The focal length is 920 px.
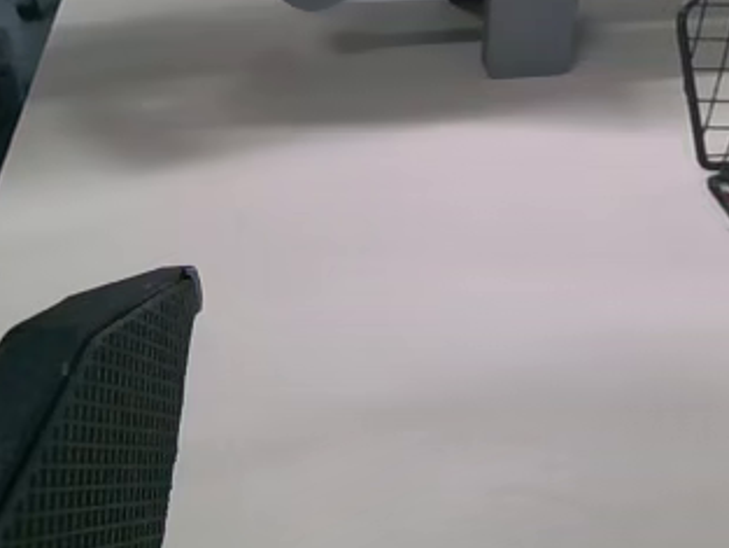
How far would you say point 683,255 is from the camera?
31.2 cm

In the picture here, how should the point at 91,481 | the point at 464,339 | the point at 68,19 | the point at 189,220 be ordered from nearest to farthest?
the point at 91,481
the point at 464,339
the point at 189,220
the point at 68,19

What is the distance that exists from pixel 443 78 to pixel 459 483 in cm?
23.3

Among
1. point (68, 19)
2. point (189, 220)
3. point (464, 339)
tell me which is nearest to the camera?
point (464, 339)

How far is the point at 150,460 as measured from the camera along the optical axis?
0.086 meters

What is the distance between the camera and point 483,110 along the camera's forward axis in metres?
0.394

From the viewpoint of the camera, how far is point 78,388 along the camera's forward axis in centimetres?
7.2

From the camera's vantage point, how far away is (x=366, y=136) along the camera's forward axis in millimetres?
381

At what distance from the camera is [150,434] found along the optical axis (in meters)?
0.086

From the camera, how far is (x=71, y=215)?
1.127ft

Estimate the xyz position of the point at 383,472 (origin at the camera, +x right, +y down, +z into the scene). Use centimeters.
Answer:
(0.5, 5.1, 24.0)

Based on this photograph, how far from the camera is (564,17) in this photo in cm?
40.4

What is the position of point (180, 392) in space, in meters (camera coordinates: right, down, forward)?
(-0.018, 0.012, 0.095)

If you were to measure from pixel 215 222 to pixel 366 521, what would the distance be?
145 mm

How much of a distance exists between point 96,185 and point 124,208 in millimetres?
21

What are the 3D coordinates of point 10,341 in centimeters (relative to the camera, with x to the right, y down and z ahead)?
(-2.8, 0.5, 7.6)

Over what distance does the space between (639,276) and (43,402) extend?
26.1 cm

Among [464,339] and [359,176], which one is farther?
[359,176]

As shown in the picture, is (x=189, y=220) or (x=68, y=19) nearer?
(x=189, y=220)

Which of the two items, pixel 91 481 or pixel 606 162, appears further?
pixel 606 162

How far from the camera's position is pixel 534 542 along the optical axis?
0.222m
